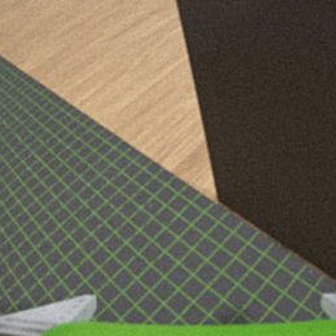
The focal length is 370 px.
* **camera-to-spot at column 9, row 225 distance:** 0.258 metres
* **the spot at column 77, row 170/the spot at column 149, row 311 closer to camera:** the spot at column 149, row 311
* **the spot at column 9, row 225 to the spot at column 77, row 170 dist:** 0.066 metres
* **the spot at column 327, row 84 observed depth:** 0.513 metres
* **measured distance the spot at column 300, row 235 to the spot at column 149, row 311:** 0.772 metres
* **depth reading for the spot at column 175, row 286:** 0.204 metres
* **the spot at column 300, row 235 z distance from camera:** 0.884 metres
